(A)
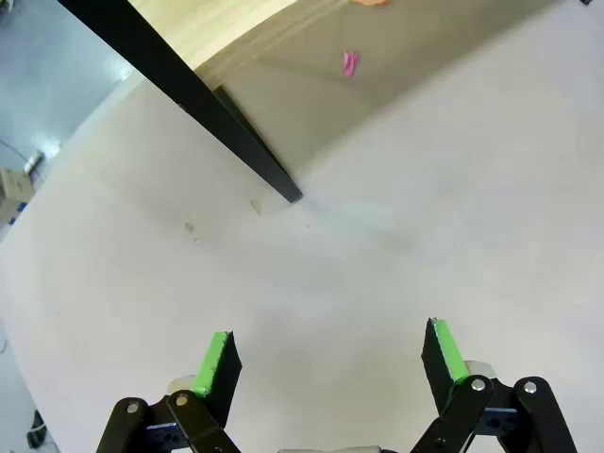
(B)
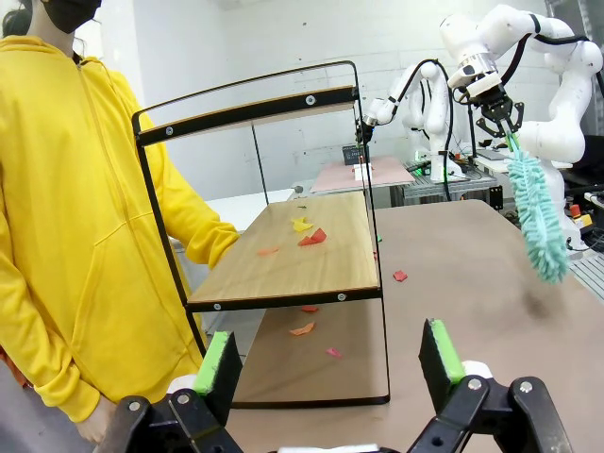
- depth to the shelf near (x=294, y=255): 0.416 m.
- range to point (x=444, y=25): 0.677 m.
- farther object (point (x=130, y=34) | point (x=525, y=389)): Point (x=130, y=34).
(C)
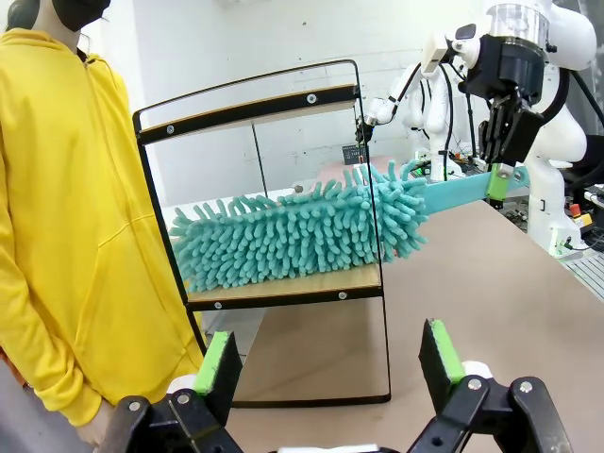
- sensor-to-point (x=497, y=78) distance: 0.302 m.
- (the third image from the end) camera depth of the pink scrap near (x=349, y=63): 0.266 m.
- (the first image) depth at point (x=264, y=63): 0.282 m.
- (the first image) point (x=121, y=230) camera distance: 0.287 m.
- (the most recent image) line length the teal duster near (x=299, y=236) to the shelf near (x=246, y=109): 0.139 m.
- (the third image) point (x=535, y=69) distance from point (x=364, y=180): 0.240 m.
